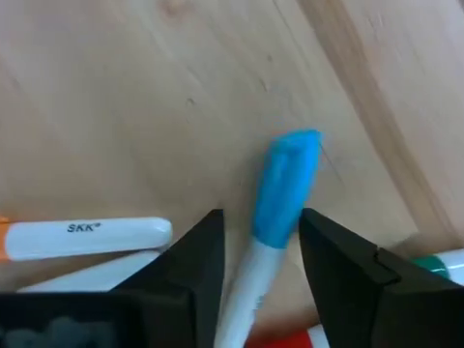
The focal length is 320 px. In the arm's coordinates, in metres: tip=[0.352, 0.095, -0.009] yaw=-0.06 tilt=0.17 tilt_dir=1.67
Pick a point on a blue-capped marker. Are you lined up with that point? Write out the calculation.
Blue-capped marker: at (281, 198)
Spot straight below the gripper: (269, 225)
Error right in the image ≈ 0.003 m
Error up in the image ≈ 0.012 m
Image right, in the arm's axes = (cos(yaw), sin(yaw)) = (cos(-0.06), sin(-0.06)) = (0.998, -0.060)
Image up, in the arm's axes = (-sin(yaw), cos(yaw)) = (0.060, 0.998)
Move = error right × image right + error up × image up = 0.003 × (0.998, -0.060) + 0.012 × (0.060, 0.998) = (0.004, 0.012) m
Target = tip + move = (0.352, 0.095) + (0.004, 0.012) = (0.356, 0.107) m
Distance to move = √(0.004² + 0.012²) = 0.013 m
Lined up (within 0.02 m)? 0.013 < 0.02, so yes
